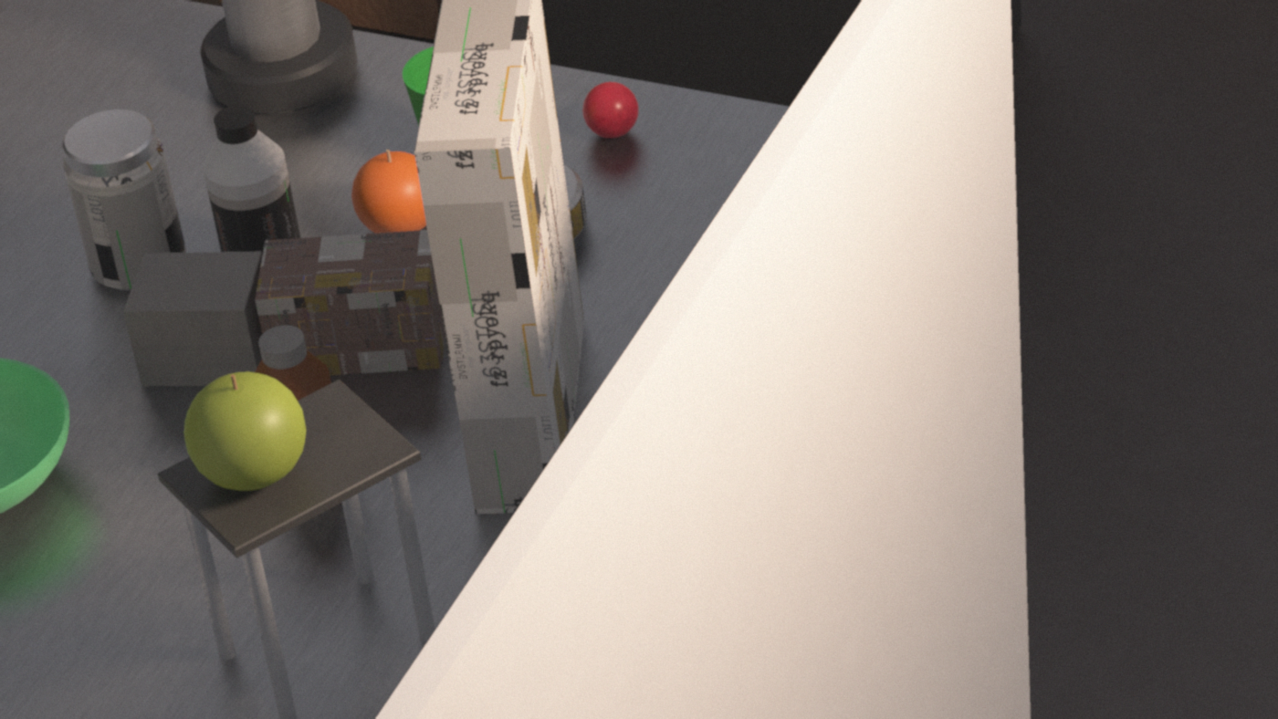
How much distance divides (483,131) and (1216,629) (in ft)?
4.891

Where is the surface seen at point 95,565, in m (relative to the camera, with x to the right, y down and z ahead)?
(-0.363, 0.137, 2.199)

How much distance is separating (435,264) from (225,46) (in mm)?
607

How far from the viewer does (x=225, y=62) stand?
2593 mm

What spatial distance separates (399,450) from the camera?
6.615 ft

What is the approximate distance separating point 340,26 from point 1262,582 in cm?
122.7

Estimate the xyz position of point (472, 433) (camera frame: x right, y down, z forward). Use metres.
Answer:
(-0.109, 0.049, 2.156)

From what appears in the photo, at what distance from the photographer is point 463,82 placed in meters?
2.067

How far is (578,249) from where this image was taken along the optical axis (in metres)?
2.419

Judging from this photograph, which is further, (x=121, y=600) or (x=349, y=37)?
(x=349, y=37)

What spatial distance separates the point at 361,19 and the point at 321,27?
1.672 meters

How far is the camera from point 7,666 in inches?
83.88

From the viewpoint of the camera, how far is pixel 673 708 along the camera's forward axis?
6.678ft

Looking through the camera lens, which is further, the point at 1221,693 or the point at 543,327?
the point at 1221,693

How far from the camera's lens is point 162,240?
2.410 metres

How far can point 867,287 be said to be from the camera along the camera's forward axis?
7.302 feet

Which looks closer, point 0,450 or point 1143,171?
point 0,450

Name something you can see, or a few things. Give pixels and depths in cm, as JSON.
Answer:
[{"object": "box", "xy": [356, 299], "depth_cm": 228.7}]
